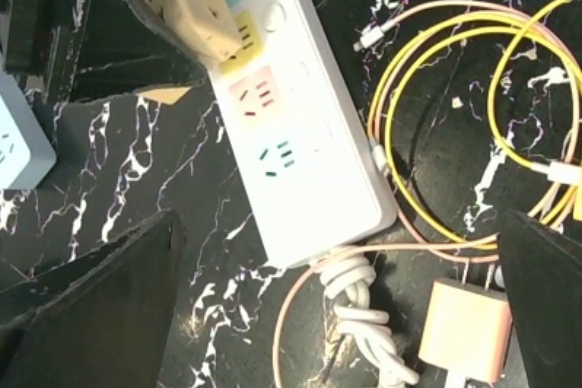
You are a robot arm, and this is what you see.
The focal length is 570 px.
If the camera rolled a half turn around its lens axis, which side of the image would the white power strip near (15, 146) be on, left or right?
A. right
B. left
Answer: A
Suppose the picture were reflected as in a mirror. Where would the white power strip sit relative to the gripper, right or left?
A. right
B. left
Answer: A
